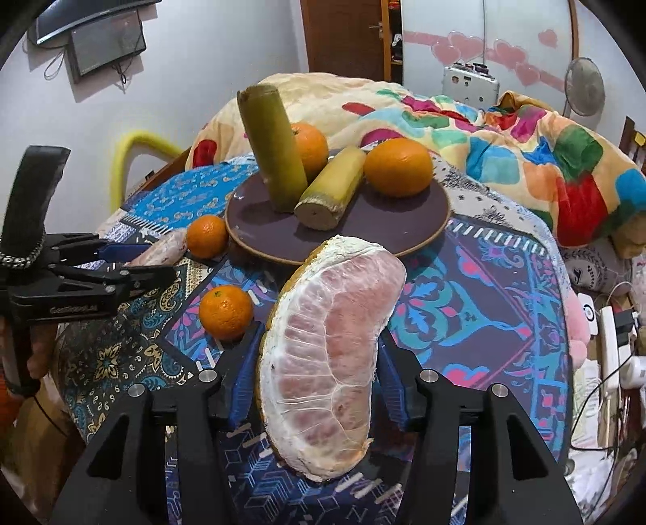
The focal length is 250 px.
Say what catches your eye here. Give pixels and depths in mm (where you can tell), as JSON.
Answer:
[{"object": "colourful quilt", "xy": [505, 133]}, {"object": "dark round plate", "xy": [404, 226], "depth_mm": 187}, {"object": "power strip", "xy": [610, 343]}, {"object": "larger pomelo wedge", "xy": [327, 355], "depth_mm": 94}]

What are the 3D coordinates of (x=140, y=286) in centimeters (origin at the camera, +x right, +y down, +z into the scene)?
(-13.2, 1.4, 15.5)

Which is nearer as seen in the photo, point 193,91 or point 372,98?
point 372,98

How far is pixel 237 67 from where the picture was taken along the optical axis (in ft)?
4.411

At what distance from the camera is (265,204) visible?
0.230m

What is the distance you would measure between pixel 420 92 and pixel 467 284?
1954 mm

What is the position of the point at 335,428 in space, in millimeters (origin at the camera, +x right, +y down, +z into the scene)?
(8, 63, 83)

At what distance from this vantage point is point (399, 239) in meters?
0.175

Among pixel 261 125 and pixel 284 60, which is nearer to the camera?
pixel 261 125

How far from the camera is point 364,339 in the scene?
100 mm

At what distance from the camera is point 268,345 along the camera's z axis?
0.095 metres

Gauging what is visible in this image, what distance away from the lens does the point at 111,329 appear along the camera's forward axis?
15.3 centimetres

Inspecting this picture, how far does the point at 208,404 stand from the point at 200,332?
9.6cm

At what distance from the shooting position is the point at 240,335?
0.138 metres

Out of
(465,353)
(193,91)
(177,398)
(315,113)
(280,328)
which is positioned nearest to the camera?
(177,398)

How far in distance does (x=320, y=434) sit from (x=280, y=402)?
0.80 inches

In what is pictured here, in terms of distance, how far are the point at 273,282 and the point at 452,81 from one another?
5.497 feet

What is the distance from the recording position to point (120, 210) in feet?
1.585
